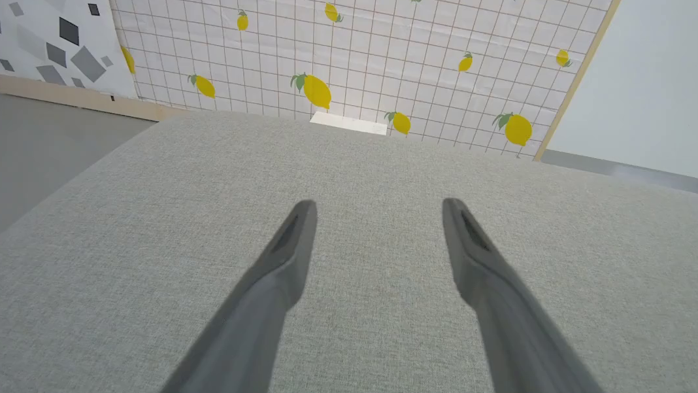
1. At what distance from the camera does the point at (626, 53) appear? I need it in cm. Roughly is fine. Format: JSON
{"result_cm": 86}
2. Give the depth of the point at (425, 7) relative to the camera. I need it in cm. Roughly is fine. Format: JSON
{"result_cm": 74}
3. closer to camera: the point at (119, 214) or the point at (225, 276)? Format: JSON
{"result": "point at (225, 276)"}
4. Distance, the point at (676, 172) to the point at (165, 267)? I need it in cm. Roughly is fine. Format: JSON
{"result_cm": 158}
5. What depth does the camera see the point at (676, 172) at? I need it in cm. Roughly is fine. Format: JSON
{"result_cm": 106}
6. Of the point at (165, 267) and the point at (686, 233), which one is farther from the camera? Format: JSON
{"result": "point at (686, 233)"}
